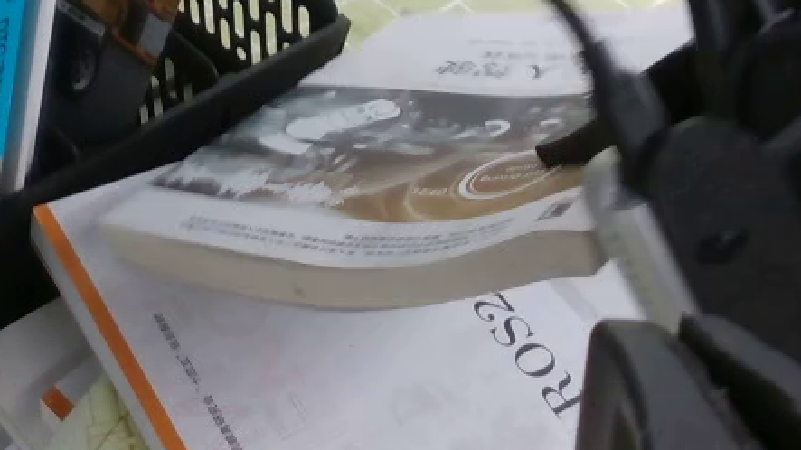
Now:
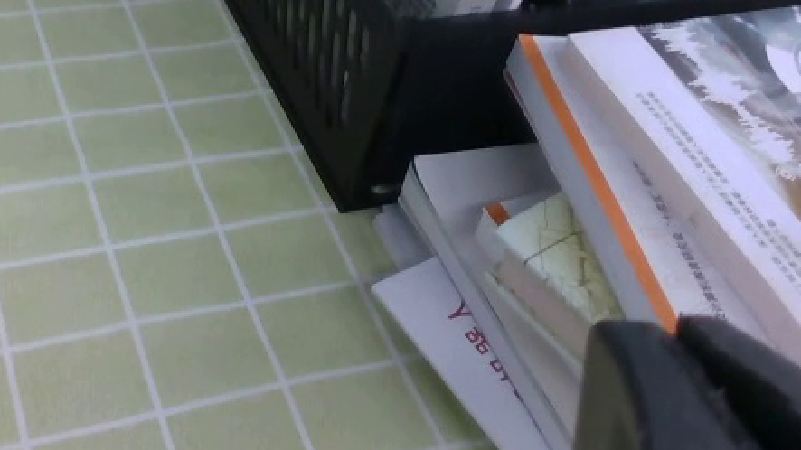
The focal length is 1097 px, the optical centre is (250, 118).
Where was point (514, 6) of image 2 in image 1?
[19, 186]
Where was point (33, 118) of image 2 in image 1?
out of view
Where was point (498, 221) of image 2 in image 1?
[56, 412]
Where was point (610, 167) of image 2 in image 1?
[137, 344]
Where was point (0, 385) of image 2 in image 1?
out of view
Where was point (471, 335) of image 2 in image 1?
out of view
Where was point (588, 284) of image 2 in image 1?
out of view
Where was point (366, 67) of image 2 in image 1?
out of view
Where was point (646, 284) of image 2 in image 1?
out of view
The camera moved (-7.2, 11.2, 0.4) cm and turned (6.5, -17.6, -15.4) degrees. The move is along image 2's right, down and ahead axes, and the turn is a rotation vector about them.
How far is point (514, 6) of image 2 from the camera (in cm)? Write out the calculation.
In image 1: (19, 186)
Lens distortion: small
Without the rotation = (19, 186) rotated by (-6.5, 17.6, 15.4) degrees = (329, 291)
Disparity in y = 291 - 6 = 285 px
Pixels from centre = 291 - 118 = 173 px
Depth = (focal length × move down - pixels from centre × move ahead) / disparity = (1097 × 11.2 - 173 × 0.4) / 285 = (12286.4 - 69.2) / 285 = 12217.2 / 285 = 42.9 cm
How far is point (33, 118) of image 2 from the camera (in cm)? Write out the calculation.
In image 1: out of view, so can't triangulate
Depth ≈ 49.9 cm
